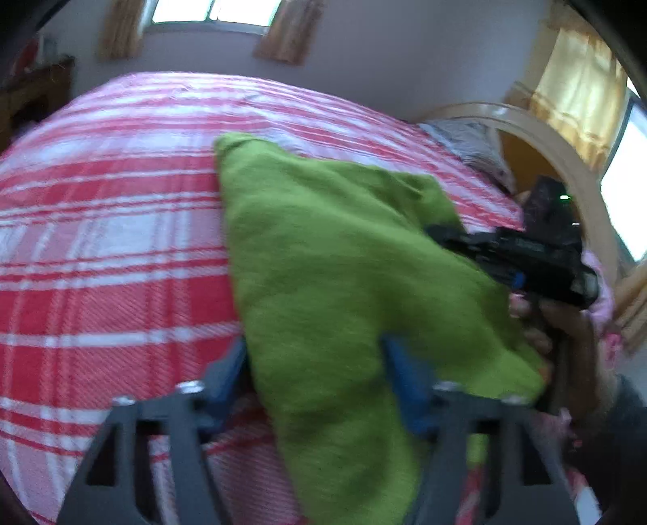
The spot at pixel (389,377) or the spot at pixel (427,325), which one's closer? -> spot at pixel (389,377)
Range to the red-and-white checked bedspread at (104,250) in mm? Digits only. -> 120
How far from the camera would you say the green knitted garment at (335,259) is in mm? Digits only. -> 118
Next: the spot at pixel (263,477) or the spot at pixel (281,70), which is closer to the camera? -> spot at pixel (263,477)
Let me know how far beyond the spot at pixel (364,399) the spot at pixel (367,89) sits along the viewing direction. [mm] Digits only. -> 1582
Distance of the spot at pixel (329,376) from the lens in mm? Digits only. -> 92
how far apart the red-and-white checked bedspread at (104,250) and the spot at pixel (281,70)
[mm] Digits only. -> 2010
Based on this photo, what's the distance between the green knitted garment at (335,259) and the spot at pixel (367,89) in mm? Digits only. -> 2280
